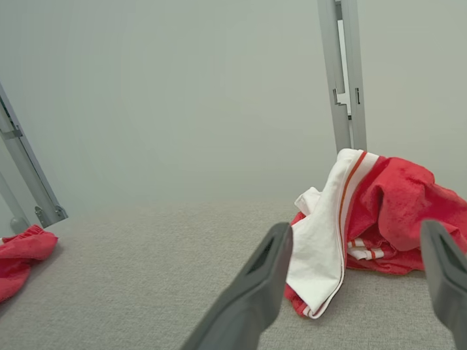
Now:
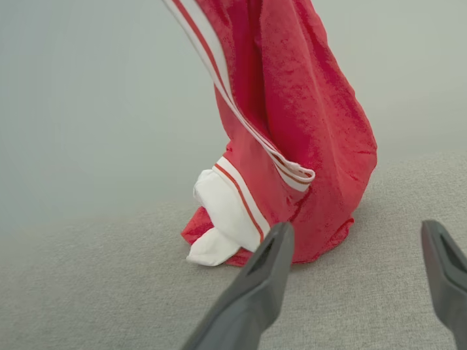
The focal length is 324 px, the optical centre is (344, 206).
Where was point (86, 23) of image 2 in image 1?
[210, 43]
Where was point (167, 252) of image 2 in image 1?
hidden
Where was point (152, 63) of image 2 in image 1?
[258, 82]
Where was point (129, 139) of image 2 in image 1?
[224, 144]
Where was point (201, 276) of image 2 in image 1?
hidden
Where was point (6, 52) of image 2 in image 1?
[140, 58]
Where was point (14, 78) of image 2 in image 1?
[142, 80]
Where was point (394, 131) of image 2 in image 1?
[465, 169]
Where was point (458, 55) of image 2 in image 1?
out of view
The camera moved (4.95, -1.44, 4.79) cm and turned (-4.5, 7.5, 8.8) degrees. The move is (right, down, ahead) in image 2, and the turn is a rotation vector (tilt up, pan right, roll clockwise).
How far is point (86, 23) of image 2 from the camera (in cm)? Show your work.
In image 1: (210, 43)
Lens distortion: too large to triangulate
Depth by eye ≈ 61.9 cm
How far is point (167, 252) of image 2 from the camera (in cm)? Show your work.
In image 1: hidden, so can't triangulate
Depth by eye ≈ 33.5 cm
